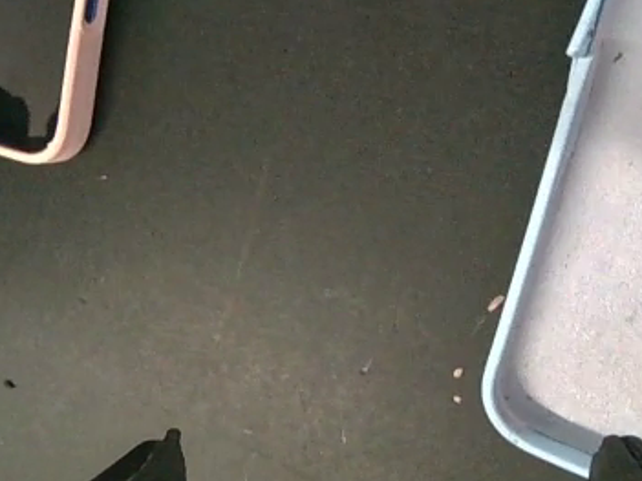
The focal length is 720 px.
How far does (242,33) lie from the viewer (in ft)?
0.633

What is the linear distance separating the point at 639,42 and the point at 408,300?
81 millimetres

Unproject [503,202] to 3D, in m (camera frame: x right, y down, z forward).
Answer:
(0.044, -0.009, 0.169)

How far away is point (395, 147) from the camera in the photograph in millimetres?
178

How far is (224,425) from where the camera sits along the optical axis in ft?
0.702

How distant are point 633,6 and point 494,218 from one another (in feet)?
0.184

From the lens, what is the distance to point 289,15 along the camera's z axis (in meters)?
0.186

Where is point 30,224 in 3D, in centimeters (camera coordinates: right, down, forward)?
(-9.3, -0.5, 23.6)

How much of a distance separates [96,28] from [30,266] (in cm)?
8.2

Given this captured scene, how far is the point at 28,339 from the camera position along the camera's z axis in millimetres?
244

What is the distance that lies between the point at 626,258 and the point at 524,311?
2.6 centimetres

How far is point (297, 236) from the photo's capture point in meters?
0.194

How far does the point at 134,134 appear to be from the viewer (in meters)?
0.213

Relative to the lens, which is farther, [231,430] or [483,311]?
[231,430]

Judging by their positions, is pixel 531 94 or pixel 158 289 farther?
pixel 158 289

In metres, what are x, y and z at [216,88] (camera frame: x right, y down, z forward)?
(-0.028, -0.042, 0.199)

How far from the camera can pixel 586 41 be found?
0.149 m

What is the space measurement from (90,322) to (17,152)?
5.7 cm

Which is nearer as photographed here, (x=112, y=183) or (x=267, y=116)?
(x=267, y=116)

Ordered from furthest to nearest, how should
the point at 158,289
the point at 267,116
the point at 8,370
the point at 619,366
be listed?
the point at 8,370 → the point at 158,289 → the point at 267,116 → the point at 619,366

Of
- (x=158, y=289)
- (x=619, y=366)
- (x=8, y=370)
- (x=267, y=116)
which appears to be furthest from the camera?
(x=8, y=370)

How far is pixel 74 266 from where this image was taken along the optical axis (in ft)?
0.756

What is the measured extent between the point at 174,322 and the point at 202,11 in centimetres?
9.0
